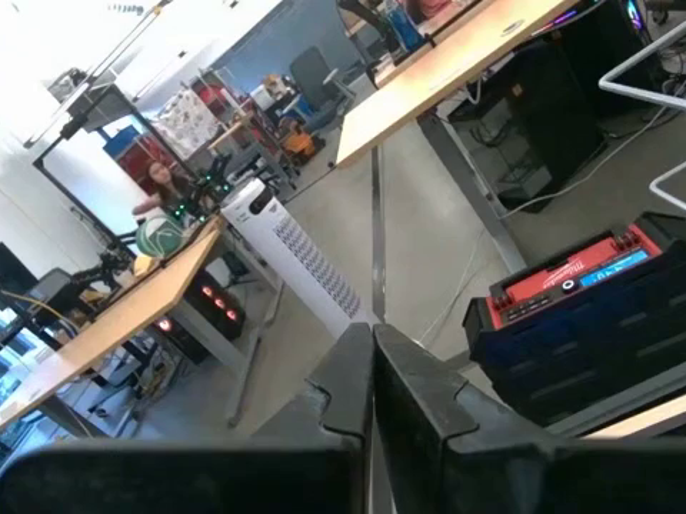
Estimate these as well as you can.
Depth-wise, the point at (75,257) or the point at (438,116): which comes first?

the point at (438,116)

the camera and the point at (339,207) less than 220 centimetres apart? Reply YES or NO.

NO

I want to know how far the point at (53,219) is from the camera.

434 centimetres

